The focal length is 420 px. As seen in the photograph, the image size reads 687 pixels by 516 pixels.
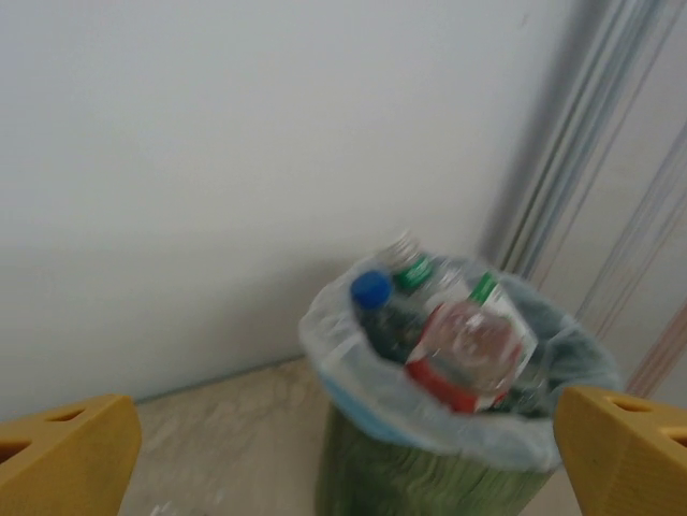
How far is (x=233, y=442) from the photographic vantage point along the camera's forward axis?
1.662 ft

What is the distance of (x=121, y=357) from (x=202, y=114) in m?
0.308

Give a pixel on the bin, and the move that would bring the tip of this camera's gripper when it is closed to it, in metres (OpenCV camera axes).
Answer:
(429, 473), offset (0.066, 0.126, 0.211)

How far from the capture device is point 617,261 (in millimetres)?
604

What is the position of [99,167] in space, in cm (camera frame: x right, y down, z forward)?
(-22.4, -8.2, 38.8)

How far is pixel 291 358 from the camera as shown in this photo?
0.654m

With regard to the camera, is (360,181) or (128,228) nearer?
(128,228)

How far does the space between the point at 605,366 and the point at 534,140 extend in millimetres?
460

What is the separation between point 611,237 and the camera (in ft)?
1.997

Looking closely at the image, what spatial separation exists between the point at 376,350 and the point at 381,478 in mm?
101

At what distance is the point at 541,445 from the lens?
25.9 cm

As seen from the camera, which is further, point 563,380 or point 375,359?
point 563,380

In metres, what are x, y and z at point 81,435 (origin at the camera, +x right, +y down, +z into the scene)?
(-0.047, 0.033, 0.076)

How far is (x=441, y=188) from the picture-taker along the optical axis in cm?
65.5

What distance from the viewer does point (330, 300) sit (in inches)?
13.78

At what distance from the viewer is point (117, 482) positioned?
8.7cm

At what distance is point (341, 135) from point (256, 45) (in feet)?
0.482

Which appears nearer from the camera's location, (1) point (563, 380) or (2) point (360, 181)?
(1) point (563, 380)
